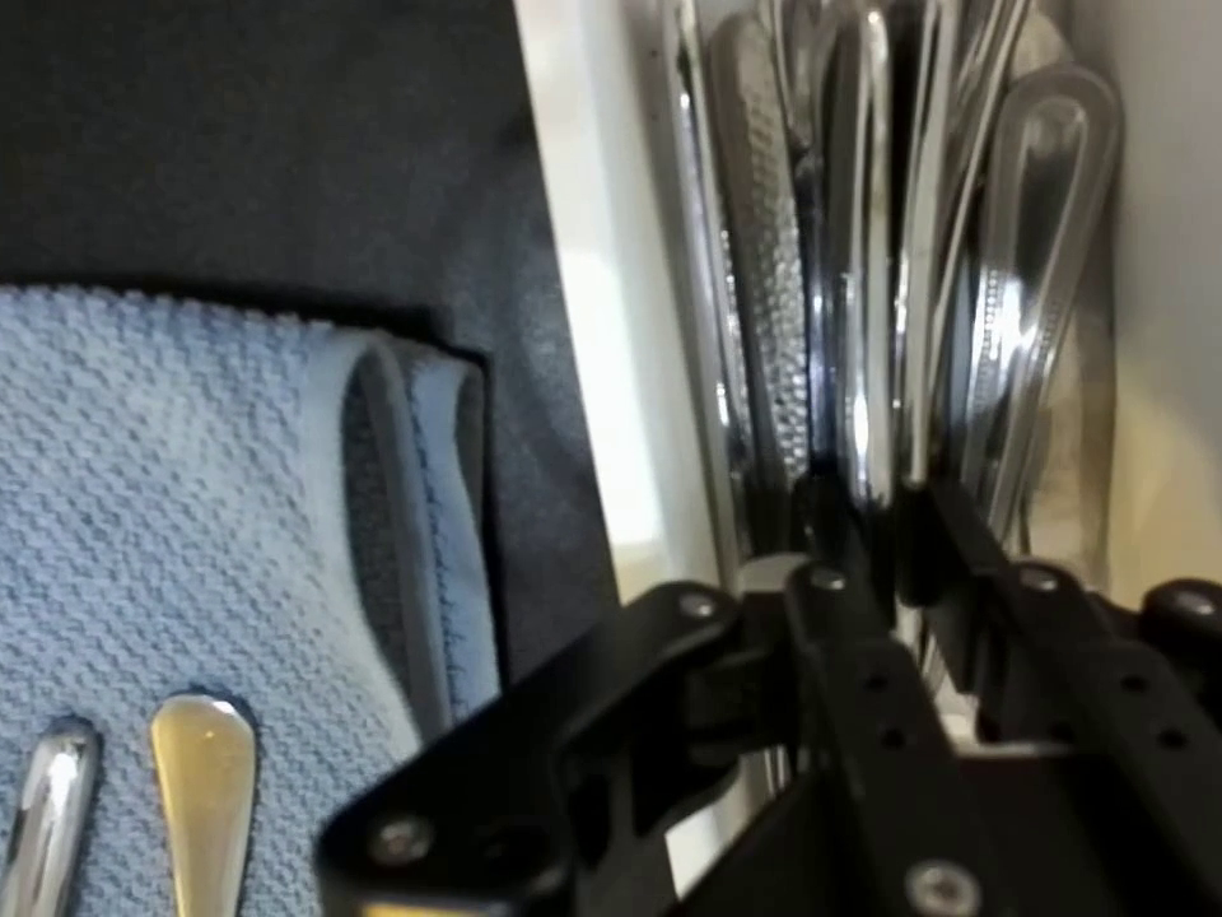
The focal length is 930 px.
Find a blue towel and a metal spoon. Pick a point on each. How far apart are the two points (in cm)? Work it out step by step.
Blue towel: pixel (189, 501), depth ≈ 17.0 cm
Metal spoon: pixel (206, 762), depth ≈ 18.6 cm
Difference in the image plane ≈ 5.3 cm
Depth difference = 18.6 - 17.0 = 1.6 cm
Total distance = √(difference in the image plane² + depth difference²) = √(5.3² + 1.6²) = 5.5 cm
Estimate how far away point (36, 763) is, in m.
0.188
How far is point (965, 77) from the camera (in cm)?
15.4
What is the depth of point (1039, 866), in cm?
8.1
